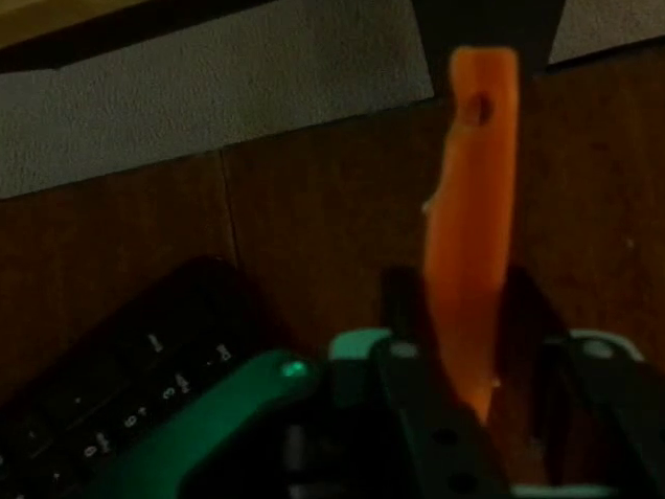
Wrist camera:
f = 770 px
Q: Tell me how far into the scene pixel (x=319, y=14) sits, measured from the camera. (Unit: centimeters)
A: 107.9 centimeters
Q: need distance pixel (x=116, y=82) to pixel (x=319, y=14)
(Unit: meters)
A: 0.326 meters
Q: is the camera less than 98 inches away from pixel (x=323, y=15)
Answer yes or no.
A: yes
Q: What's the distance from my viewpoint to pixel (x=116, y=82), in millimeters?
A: 1150 millimeters
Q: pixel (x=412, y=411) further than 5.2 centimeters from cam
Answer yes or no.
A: yes
